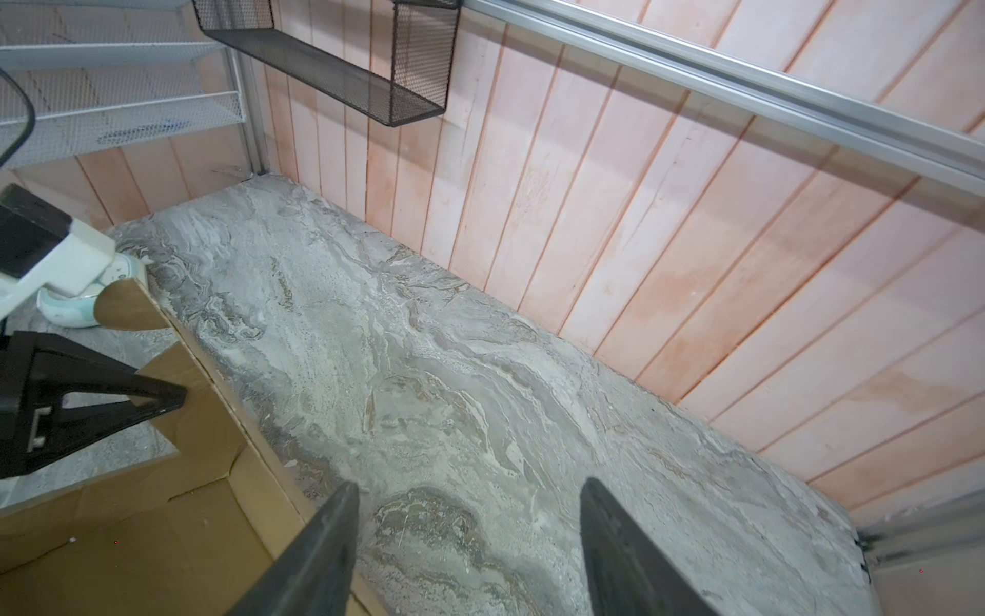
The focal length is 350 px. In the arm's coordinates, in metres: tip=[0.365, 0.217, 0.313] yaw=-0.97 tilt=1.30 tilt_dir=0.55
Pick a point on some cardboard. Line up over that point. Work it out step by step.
Cardboard: pixel (159, 537)
Going straight down, the gripper lands: below the image
Error right in the image ≈ -0.205 m
Error up in the image ≈ 0.052 m
Image right, in the arm's axes = (cos(yaw), sin(yaw)) = (cos(-0.97), sin(-0.97)) = (0.565, -0.825)
Image up, in the arm's axes = (-sin(yaw), cos(yaw)) = (0.825, 0.565)
Move = error right × image right + error up × image up = -0.205 × (0.565, -0.825) + 0.052 × (0.825, 0.565) = (-0.073, 0.199) m
Target = tip + move = (0.365, 0.217) + (-0.073, 0.199) = (0.292, 0.416) m
Length of the move = √((-0.073)² + 0.199²) = 0.212 m
Lined up to begin with (within 0.02 m)? 0.212 ≥ 0.02, so no
